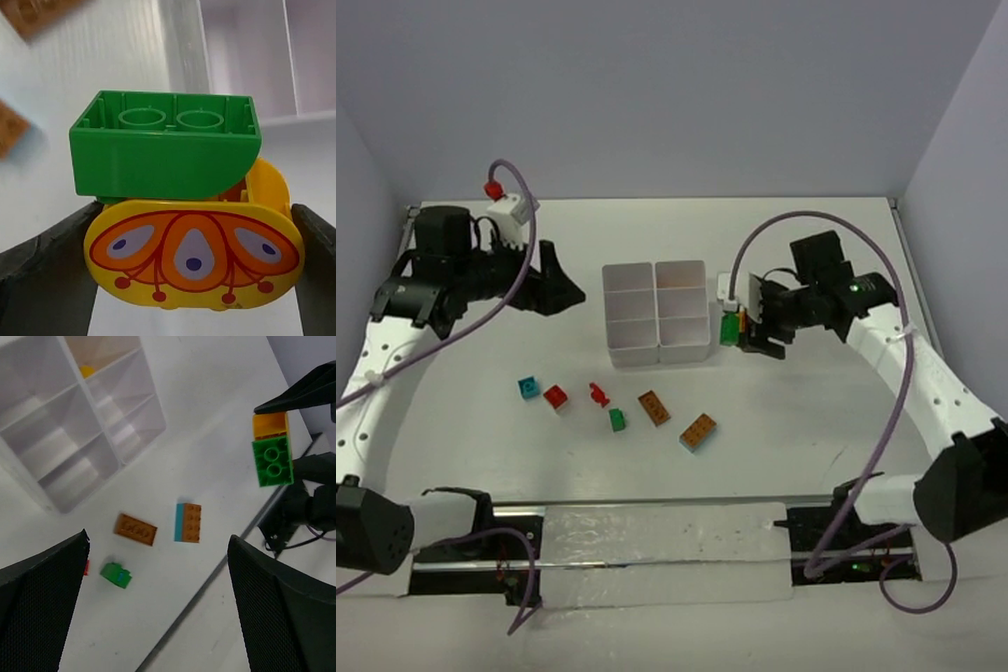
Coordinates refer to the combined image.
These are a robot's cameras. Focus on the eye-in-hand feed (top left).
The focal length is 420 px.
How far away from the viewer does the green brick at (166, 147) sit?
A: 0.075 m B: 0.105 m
B: 0.105 m
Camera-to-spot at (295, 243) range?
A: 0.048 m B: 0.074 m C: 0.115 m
C: 0.115 m
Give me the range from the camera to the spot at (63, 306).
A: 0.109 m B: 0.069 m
A: 0.109 m
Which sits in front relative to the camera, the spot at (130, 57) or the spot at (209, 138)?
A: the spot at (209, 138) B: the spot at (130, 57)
A: the spot at (209, 138)
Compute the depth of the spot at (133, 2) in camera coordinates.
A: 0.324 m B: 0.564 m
A: 0.324 m
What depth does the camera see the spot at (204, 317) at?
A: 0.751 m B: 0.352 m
B: 0.352 m
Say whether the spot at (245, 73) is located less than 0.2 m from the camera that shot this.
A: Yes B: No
B: No
